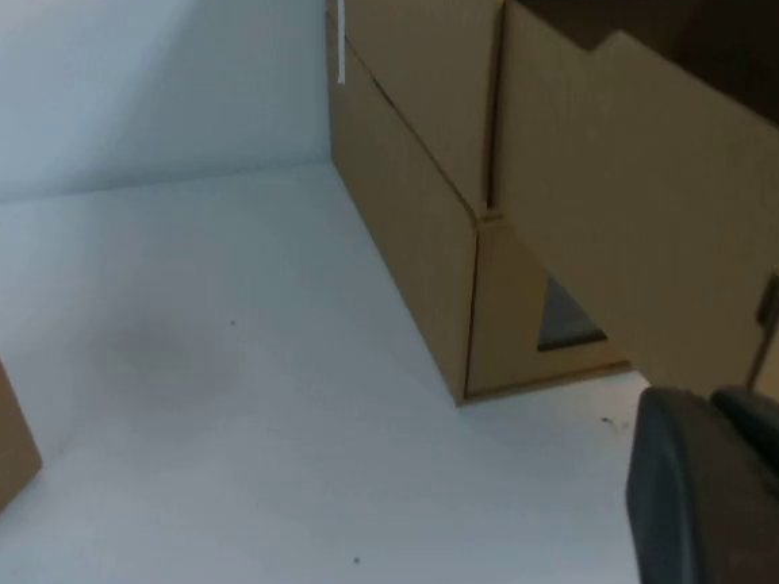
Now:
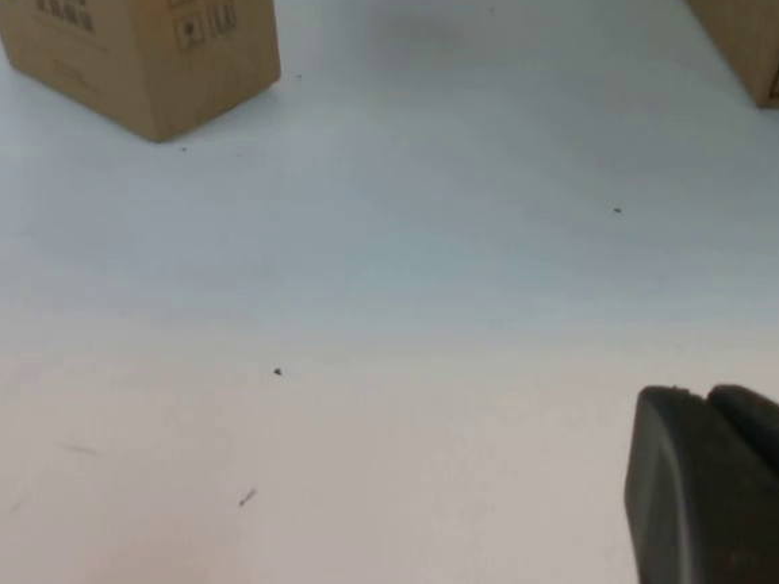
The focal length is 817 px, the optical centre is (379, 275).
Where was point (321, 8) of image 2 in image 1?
[70, 346]
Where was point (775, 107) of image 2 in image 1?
[468, 403]
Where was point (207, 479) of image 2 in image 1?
out of view
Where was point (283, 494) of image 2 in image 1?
out of view
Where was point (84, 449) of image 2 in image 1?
out of view
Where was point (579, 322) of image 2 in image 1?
out of view
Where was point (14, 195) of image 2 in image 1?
out of view
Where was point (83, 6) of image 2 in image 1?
out of view
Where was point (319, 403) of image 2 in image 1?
out of view
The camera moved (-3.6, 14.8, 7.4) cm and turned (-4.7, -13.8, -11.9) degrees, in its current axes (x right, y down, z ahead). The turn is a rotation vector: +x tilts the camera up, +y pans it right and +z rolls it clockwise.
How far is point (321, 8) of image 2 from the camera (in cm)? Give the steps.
Same point in image 1: (70, 346)
Lens distortion: small
Corrected for the turn = (70, 346) rotated by (4.7, 13.8, 11.9) degrees = (278, 235)
Parallax in y = 235 - 8 = 227 px
Pixels from centre = 235 - 275 = -40 px
Depth = (focal length · move down - pixels from centre · move ahead) / parallax = (817 · 14.8 - (-40) · 7.4) / 227 = (12091.6 - (-296)) / 227 = 12387.6 / 227 = 54.6 cm
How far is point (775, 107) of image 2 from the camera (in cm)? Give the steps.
Same point in image 1: (468, 403)
Lens distortion: small
Corrected for the turn = (468, 403) rotated by (4.7, 13.8, 11.9) degrees = (650, 377)
Parallax in y = 377 - 107 = 270 px
Pixels from centre = 377 - 275 = 102 px
Depth = (focal length · move down - pixels from centre · move ahead) / parallax = (817 · 14.8 - 102 · 7.4) / 270 = (12091.6 - 754.8) / 270 = 11336.8 / 270 = 42.0 cm
